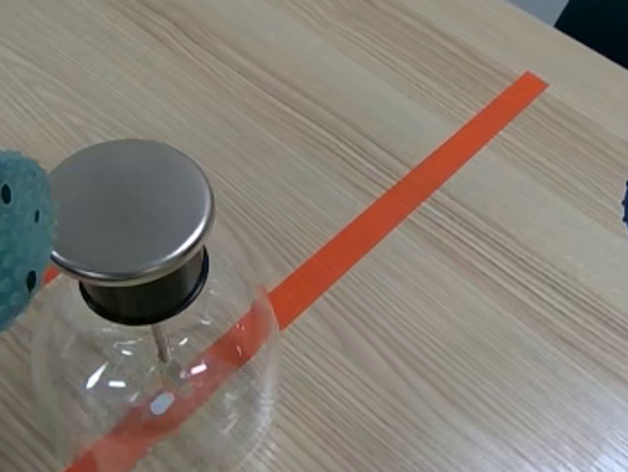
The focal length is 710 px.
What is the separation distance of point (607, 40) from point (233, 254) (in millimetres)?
345

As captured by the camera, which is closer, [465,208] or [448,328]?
[448,328]

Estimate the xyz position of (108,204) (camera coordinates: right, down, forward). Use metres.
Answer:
(-0.057, -0.009, 0.208)

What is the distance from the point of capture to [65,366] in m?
0.257

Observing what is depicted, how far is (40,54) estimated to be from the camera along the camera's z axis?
18.25 inches

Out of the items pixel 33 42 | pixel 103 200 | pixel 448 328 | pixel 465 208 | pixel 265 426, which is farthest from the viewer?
pixel 33 42

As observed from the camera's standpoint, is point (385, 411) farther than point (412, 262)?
No

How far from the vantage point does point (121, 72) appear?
0.459 metres

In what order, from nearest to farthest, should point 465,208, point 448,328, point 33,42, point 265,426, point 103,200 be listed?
1. point 103,200
2. point 265,426
3. point 448,328
4. point 465,208
5. point 33,42

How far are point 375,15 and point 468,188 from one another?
0.171 metres

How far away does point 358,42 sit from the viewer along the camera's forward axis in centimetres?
49.1

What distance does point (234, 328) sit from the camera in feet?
0.856

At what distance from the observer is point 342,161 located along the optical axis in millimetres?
425

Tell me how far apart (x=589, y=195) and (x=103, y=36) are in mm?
333

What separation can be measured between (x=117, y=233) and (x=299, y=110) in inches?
10.30

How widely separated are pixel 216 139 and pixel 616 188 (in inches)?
9.79

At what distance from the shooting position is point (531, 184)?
1.383 ft

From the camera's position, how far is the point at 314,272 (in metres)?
0.379

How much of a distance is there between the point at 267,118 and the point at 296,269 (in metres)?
0.112

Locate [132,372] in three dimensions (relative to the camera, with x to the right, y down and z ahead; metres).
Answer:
(-0.059, 0.044, 0.247)

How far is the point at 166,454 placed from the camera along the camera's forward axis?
0.910ft

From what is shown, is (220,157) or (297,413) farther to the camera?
(220,157)

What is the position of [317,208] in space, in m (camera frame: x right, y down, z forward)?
(0.003, -0.016, 0.404)
